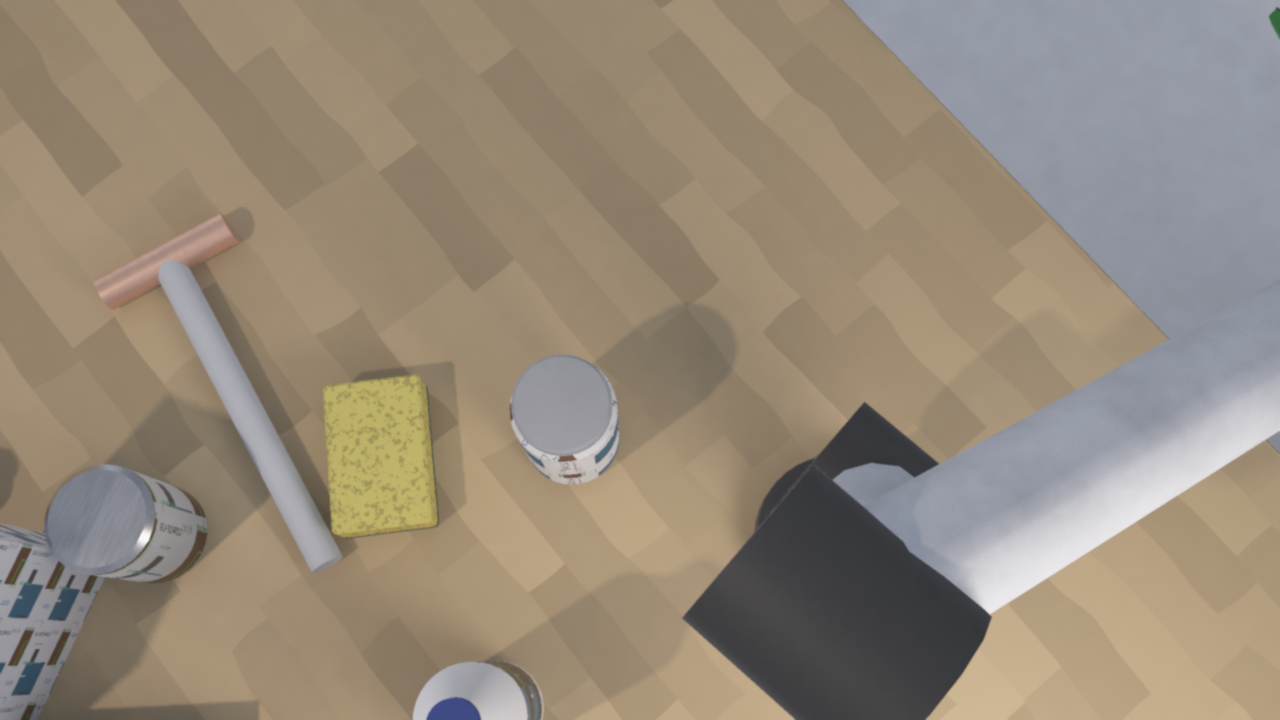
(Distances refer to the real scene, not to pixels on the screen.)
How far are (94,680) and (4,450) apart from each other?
19.3cm

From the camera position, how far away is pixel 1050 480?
21.14 inches

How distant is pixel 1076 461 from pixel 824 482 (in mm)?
127

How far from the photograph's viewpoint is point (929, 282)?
957 mm

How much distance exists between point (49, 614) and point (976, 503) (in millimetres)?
654

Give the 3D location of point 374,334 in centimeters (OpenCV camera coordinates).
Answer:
(-21.0, -2.0, 94.7)

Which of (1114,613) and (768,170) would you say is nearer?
(1114,613)

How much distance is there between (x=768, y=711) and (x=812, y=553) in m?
0.436

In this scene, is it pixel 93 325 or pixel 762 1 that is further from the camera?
pixel 762 1

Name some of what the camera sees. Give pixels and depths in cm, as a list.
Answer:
- hammer [224,371]: 91.3 cm
- sponge [380,457]: 88.6 cm

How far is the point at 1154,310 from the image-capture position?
6.155ft

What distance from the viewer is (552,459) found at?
806 mm

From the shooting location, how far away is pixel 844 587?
47.8 centimetres

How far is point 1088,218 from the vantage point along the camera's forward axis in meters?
1.913

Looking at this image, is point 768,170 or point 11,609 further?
point 768,170

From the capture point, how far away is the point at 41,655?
2.781ft

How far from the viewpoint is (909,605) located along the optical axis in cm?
48.0

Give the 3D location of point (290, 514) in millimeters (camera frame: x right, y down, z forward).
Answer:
(-260, 115, 888)
